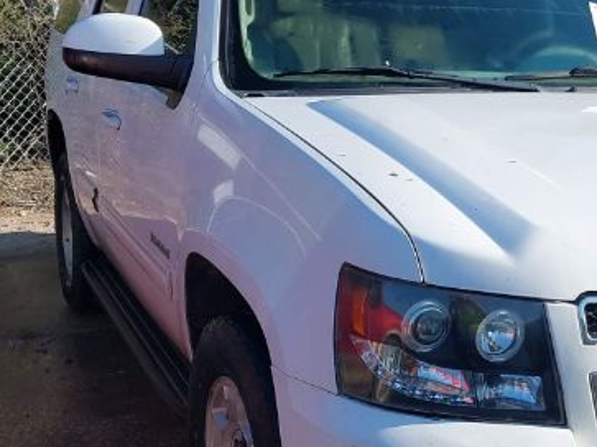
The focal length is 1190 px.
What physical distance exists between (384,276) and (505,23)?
1.79 metres

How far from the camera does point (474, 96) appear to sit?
3.50 metres

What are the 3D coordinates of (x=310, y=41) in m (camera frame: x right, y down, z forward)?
(0.04, -0.55, 3.69)

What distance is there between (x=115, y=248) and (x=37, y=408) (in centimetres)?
72

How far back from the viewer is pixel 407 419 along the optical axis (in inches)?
93.7

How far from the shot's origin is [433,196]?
8.55 feet

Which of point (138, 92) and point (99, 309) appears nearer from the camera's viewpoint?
point (138, 92)

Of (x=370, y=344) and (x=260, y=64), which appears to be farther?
(x=260, y=64)

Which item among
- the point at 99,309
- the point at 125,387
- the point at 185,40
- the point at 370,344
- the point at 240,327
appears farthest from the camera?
the point at 99,309

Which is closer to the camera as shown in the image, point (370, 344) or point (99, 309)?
point (370, 344)

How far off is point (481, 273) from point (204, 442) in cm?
125

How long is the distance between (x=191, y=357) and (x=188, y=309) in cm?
16

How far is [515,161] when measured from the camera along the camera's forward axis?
2.83 metres

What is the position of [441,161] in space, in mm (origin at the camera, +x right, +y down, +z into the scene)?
(337, -145, 2808)

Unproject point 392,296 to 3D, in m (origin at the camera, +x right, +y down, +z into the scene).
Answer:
(0.19, 0.15, 2.42)

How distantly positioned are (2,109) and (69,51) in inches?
226

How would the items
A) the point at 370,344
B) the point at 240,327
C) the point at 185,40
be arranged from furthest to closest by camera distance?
1. the point at 185,40
2. the point at 240,327
3. the point at 370,344

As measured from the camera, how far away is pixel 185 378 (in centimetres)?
373

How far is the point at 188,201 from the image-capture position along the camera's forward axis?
11.4 ft

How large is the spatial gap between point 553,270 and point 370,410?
47cm

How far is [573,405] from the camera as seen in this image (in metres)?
2.35

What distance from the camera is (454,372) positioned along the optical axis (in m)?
2.39

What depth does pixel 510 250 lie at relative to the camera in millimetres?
2402
